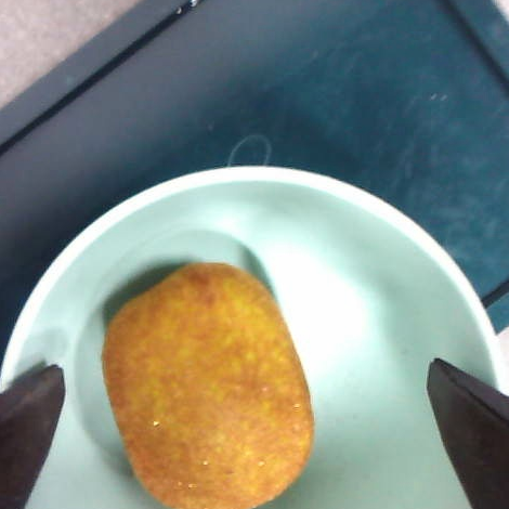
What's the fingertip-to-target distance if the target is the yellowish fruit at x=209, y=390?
~1.4 cm
